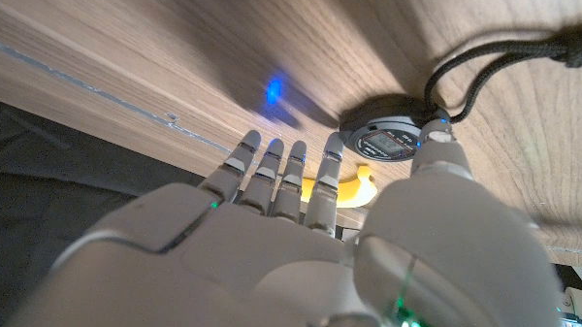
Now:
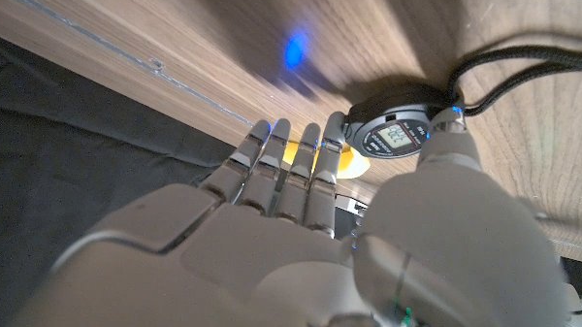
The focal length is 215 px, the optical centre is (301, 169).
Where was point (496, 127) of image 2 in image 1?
[492, 139]
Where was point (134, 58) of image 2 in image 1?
[150, 114]
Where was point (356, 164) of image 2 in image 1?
[363, 192]
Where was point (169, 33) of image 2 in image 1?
[188, 89]
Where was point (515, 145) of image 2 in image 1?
[513, 154]
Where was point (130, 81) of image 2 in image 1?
[142, 136]
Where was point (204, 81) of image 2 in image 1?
[215, 127]
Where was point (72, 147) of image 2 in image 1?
[80, 206]
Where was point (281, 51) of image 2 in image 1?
[291, 94]
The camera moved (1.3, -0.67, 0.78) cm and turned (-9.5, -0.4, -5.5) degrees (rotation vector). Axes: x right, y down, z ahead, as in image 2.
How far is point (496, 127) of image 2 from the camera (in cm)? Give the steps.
Match in image 1: (492, 139)
Lens distortion: small
With the camera's turn undone = (492, 139) rotated by (9.5, 0.4, 5.5) degrees = (504, 121)
Parallax in x = 504 − 496 = 8 px, too small to triangulate
Depth ≈ 14.8 cm
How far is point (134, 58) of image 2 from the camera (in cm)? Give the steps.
Match in image 1: (150, 114)
Lens distortion: small, but non-square pixels can throw off triangulation
Depth ≈ 23.7 cm
